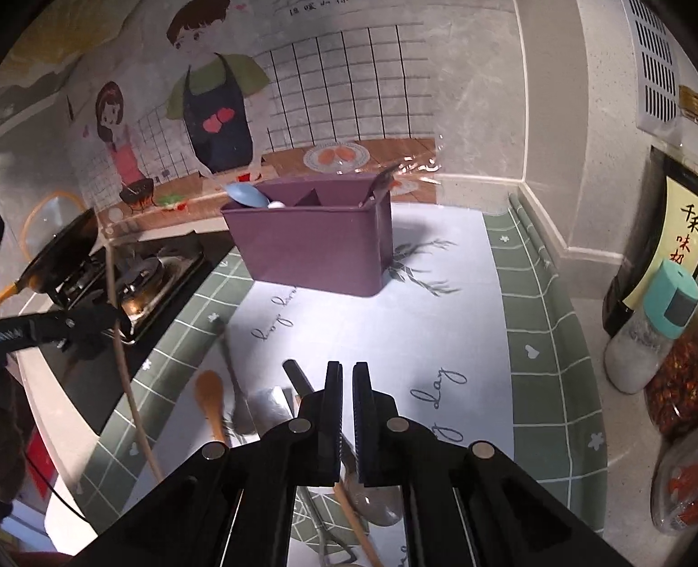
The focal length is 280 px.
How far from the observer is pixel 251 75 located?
1.190 ft

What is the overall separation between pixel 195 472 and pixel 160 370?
0.905 feet

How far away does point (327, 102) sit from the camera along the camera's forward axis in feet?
1.245

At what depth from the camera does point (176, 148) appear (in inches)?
19.43

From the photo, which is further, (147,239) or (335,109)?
(147,239)

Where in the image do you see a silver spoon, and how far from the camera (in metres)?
[379, 504], 0.140 metres

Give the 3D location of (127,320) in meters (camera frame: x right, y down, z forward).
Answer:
(-0.308, 0.047, 0.295)

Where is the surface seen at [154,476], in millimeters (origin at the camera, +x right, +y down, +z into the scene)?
(-175, 170, 159)

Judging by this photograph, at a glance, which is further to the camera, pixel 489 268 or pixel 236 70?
pixel 236 70

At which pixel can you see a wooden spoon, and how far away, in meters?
(209, 394), 0.227 meters

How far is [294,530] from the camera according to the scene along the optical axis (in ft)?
0.426

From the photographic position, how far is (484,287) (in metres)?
0.281

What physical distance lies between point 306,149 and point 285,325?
0.320 meters

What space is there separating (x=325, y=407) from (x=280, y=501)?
3.9 centimetres

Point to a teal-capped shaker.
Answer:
(665,307)

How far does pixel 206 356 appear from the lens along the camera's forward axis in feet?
0.874

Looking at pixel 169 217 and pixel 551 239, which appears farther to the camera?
pixel 169 217

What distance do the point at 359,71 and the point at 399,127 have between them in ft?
0.362

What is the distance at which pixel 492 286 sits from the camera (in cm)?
27.9

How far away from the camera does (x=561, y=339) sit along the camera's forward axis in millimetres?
197
